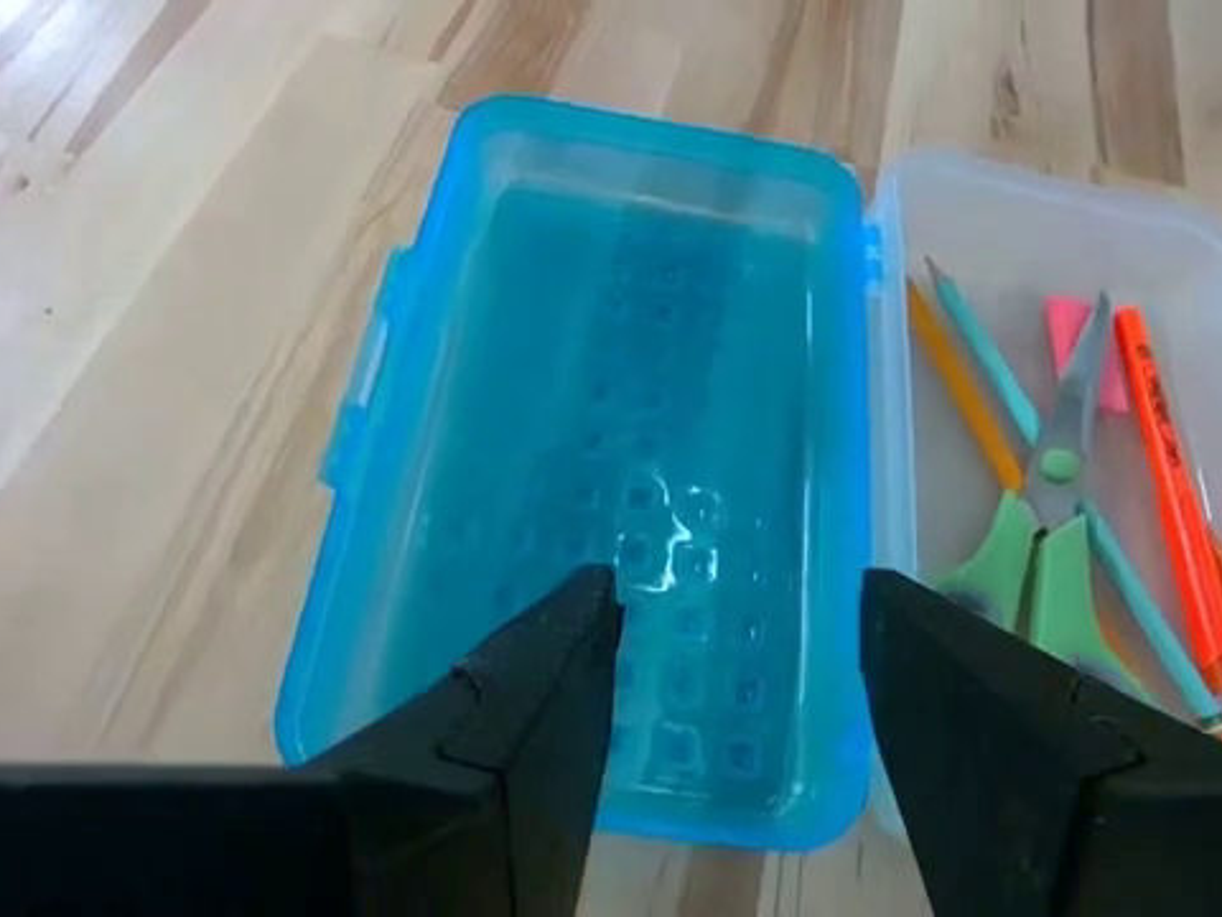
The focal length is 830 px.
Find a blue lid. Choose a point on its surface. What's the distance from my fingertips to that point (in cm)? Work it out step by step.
Where the fingertips would meet: pixel (754, 610), depth ≈ 11.0 cm
Blue lid: pixel (607, 403), depth ≈ 26.1 cm
Forward = object depth − fingertip depth = 26.1 − 11.0 = 15.1 cm
Right of the fingertips ≈ -3.2 cm
Down from the fingertips ≈ -3.9 cm
Total distance = √(forward² + right² + down²) = √(15.1² + (-3.2)² + (-3.9)²) = 15.9 cm
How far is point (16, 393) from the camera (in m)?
0.24
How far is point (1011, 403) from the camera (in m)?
0.27
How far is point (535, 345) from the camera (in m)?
0.27
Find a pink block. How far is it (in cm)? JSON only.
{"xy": [1065, 309], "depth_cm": 29.9}
